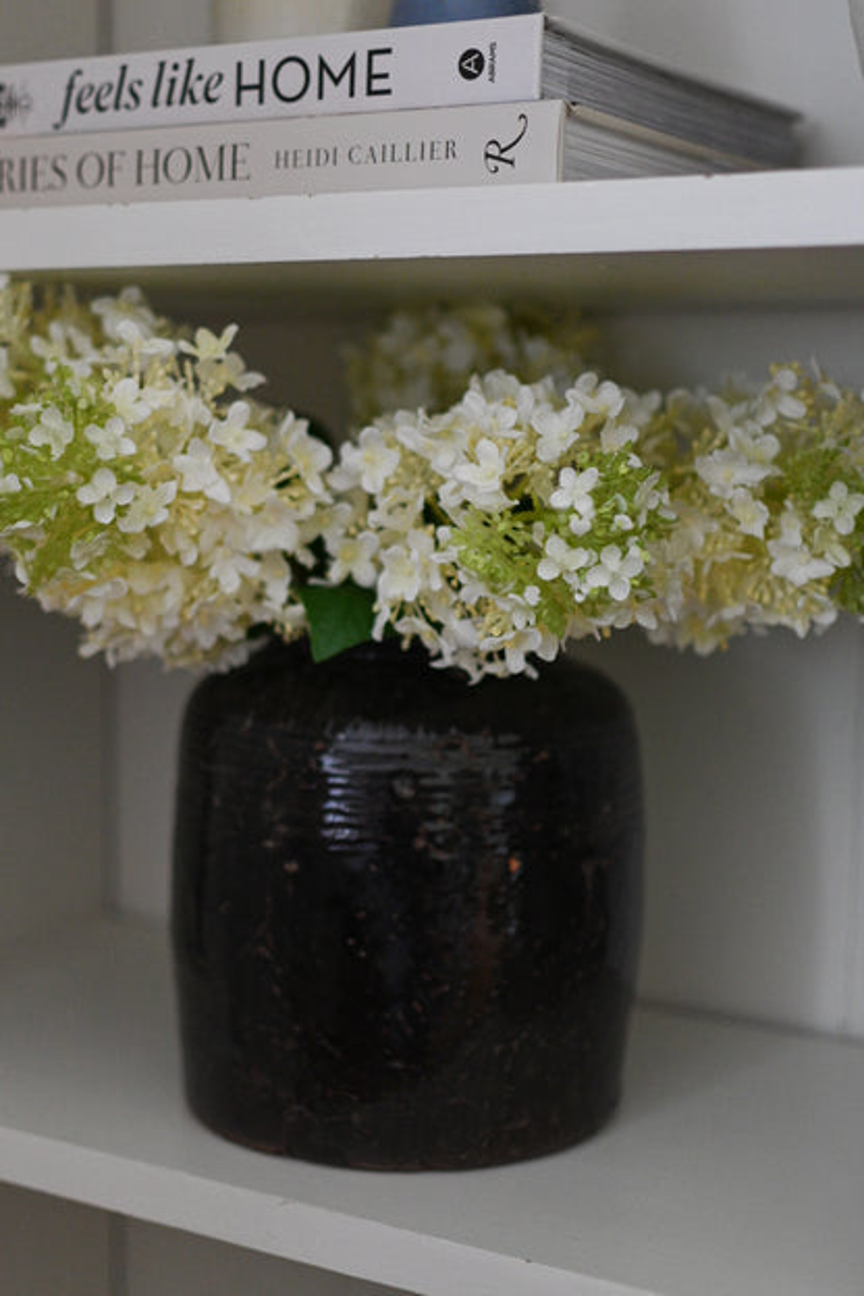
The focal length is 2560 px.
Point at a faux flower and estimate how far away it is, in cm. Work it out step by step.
Location: (503, 520)
Opposite edges: (329, 549), (665, 495)
Size in the image = sqrt((665 - 329)^2 + (549 - 495)^2) = 340 px
Physical size: about 12.2 cm
Distance from the camera = focal length * physical size / size in the image = 2560 * 12.2 / 340 = 91.9 cm
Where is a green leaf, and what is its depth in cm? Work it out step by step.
Location: (337, 617)
Opposite edges: (314, 659), (354, 584)
Size in the image = sqrt((354 - 314)^2 + (659 - 584)^2) = 85 px
Physical size: about 3.3 cm
Distance from the camera = focal length * physical size / size in the image = 2560 * 3.3 / 85 = 99.4 cm
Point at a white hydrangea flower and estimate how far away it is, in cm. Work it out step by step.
Location: (730, 472)
Opposite edges: (696, 470), (771, 472)
Size in the image = sqrt((771 - 696)^2 + (472 - 470)^2) = 75 px
Physical size: about 2.8 cm
Distance from the camera = focal length * physical size / size in the image = 2560 * 2.8 / 75 = 95.6 cm
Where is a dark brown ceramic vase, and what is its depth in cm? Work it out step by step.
Location: (406, 908)
Opposite edges: (393, 642), (414, 1166)
Size in the image = sqrt((414 - 393)^2 + (1166 - 642)^2) = 524 px
Physical size: about 20.6 cm
Distance from the camera = focal length * physical size / size in the image = 2560 * 20.6 / 524 = 100.6 cm
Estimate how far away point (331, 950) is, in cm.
100.0
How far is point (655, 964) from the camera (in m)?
1.216
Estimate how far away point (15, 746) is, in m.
1.269
